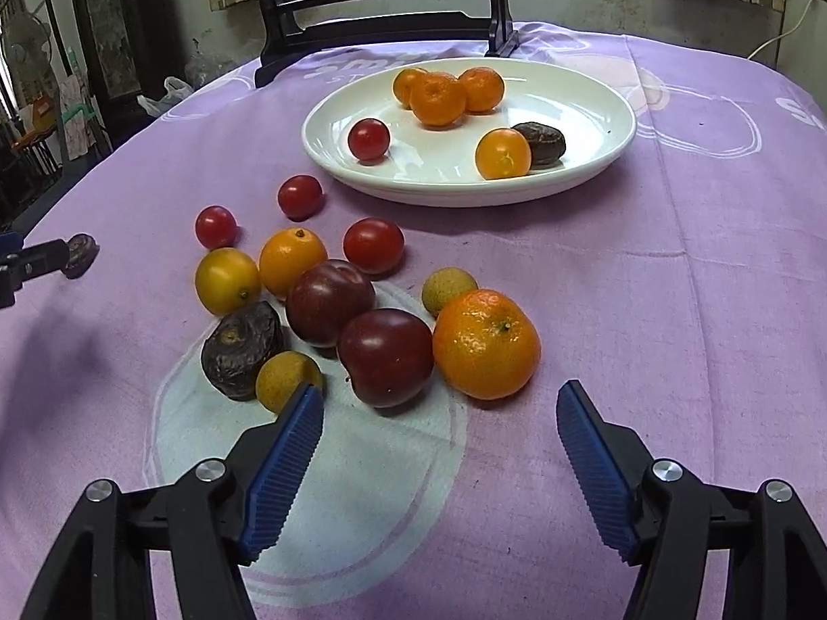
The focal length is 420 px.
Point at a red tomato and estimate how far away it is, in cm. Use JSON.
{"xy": [372, 245], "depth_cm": 20.9}
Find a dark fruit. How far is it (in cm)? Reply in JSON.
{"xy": [384, 349], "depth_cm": 15.2}
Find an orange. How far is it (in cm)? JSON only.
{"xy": [485, 346], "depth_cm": 14.8}
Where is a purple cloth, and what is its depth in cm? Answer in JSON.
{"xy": [741, 300], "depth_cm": 18.1}
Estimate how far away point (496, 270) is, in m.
0.22
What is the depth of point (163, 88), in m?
1.21
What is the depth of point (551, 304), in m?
0.20
